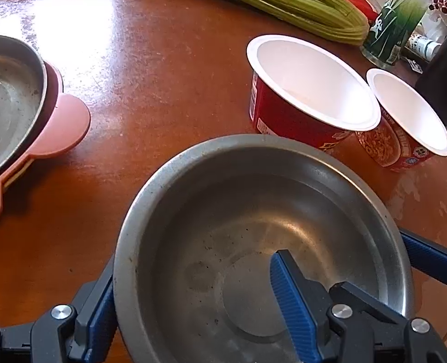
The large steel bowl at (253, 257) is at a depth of 6.0 inches.
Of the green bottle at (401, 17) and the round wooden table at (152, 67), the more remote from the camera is the green bottle.
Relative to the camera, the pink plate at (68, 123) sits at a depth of 5.3 inches.
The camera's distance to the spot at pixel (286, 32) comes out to 13.7 inches.
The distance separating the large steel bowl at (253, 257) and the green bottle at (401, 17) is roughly 16.1 inches.
